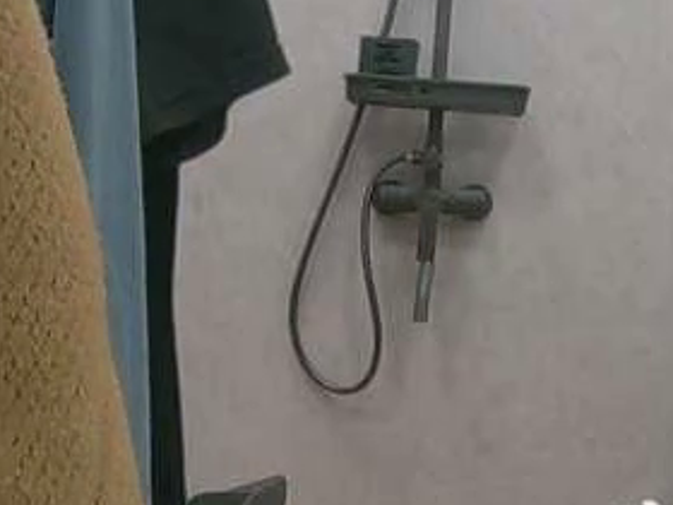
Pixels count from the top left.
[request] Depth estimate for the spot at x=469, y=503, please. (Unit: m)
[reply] About 1.600 m
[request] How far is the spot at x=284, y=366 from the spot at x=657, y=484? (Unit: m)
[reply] About 0.665 m
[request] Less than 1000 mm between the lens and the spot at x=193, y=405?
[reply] Nope
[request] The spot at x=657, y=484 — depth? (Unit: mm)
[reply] About 1554 mm
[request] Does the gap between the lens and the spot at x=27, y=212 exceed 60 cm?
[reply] Nope
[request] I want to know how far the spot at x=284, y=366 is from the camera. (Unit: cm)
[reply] About 161.9 cm
